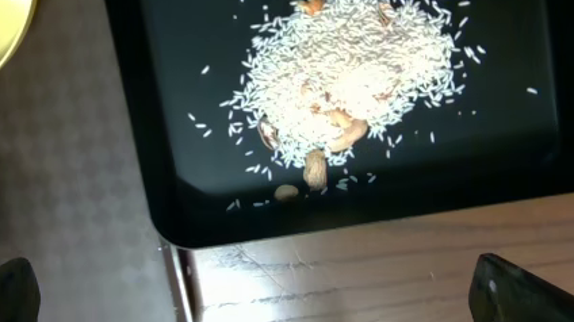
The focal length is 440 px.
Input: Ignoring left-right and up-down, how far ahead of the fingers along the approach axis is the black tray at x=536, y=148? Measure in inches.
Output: 7.1 inches in the pointing direction.
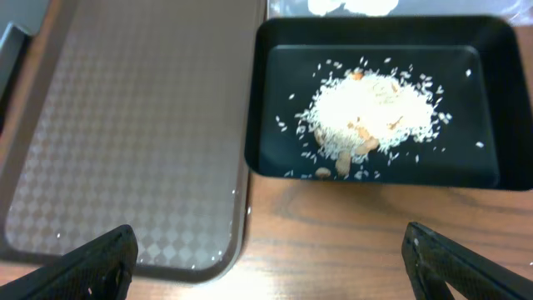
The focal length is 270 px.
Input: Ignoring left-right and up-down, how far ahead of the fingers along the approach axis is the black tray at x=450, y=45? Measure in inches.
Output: 10.5 inches in the pointing direction.
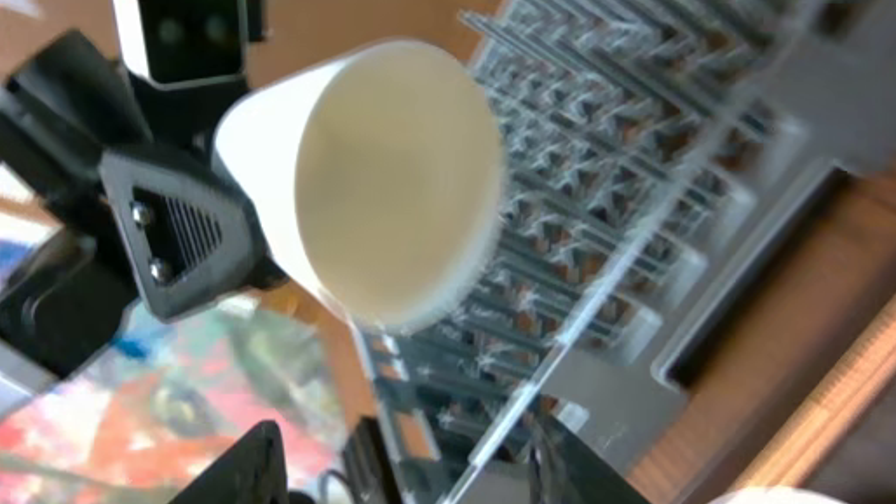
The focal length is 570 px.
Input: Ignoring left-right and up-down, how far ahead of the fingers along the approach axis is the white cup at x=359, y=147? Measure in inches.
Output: 2.8 inches in the pointing direction.
